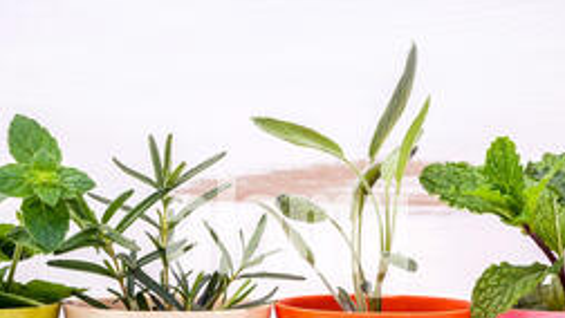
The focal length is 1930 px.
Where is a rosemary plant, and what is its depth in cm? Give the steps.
Position in the image: (164, 245)
Opposite edges: (72, 213), (299, 278)
Size in pixels = sqrt((299 - 72)^2 + (278 - 213)^2) = 236 px
Physical size: about 9.6 cm
Distance = focal length * physical size / size in pixels = 1930 * 9.6 / 236 = 78.5 cm
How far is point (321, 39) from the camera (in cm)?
94.7
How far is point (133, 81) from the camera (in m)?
0.946
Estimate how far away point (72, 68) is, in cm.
94.5
